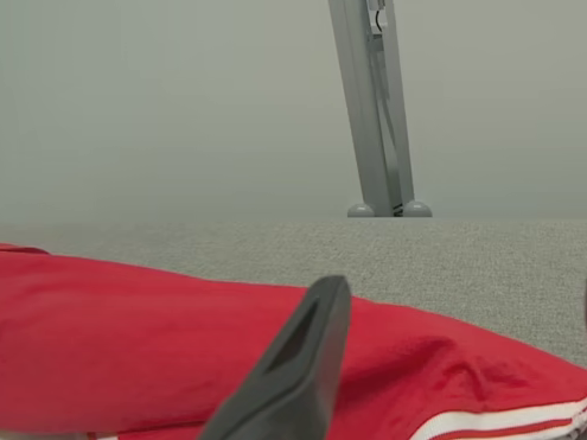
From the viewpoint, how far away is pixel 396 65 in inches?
27.91

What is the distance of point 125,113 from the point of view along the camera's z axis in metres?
0.88

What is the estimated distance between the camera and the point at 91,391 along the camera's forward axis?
0.943 feet

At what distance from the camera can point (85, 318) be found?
12.16 inches

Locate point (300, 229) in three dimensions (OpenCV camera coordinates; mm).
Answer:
(6, 8, 502)

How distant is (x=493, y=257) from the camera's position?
1.288ft

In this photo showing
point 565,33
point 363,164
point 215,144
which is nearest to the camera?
point 565,33

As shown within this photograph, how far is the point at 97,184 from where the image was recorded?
960 mm

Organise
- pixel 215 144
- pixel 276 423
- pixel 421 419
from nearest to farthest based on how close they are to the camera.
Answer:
pixel 276 423 → pixel 421 419 → pixel 215 144

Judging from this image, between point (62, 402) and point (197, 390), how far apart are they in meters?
0.06

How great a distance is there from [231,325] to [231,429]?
0.701 feet

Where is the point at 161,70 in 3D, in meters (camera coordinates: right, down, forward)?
(-0.161, -0.190, 0.824)

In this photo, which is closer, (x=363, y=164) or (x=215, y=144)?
(x=363, y=164)

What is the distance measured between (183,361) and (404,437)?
10.7 centimetres

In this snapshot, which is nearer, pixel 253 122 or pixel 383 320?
pixel 383 320

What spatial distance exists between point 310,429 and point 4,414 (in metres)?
0.26

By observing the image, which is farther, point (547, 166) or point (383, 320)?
point (547, 166)

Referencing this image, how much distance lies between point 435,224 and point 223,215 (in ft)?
1.57

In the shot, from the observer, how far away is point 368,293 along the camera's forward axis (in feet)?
1.24

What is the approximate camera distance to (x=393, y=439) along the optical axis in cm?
23.0

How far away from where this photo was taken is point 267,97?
788 mm

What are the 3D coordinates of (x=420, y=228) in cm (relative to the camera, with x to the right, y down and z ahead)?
(9.8, 0.6, 46.3)

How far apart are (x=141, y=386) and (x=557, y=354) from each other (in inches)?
7.90
